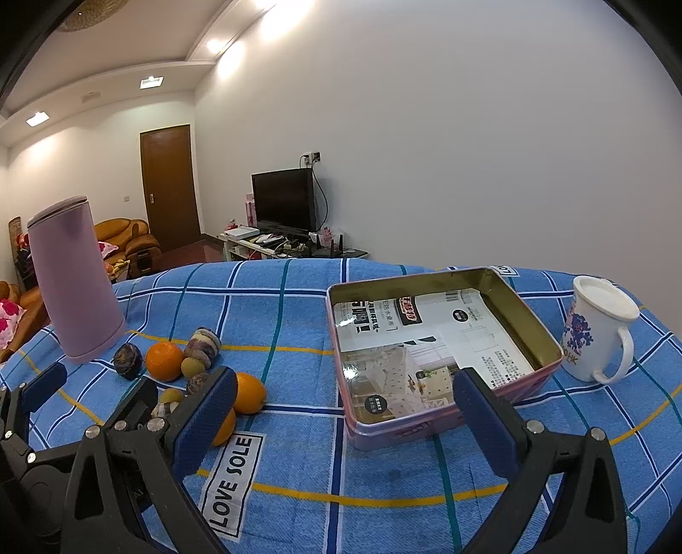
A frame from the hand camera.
Tell me if the spot at (131, 232) is farther away than the spot at (453, 228).
a: Yes b: No
Answer: a
I need to know which is nearer the camera, the spot at (312, 289) or the spot at (524, 142).
a: the spot at (524, 142) b: the spot at (312, 289)
Answer: b
Along the viewing direction, how far away is the spot at (550, 175)?
a: 0.758 m b: 1.541 m
Answer: a
Can you estimate how far the spot at (131, 232) is from the spot at (524, 142)?
a: 5.829 m b: 4.111 m
Answer: b
The spot at (385, 84) vs the spot at (241, 405), which is nearer the lens?
a: the spot at (241, 405) b: the spot at (385, 84)
Answer: a
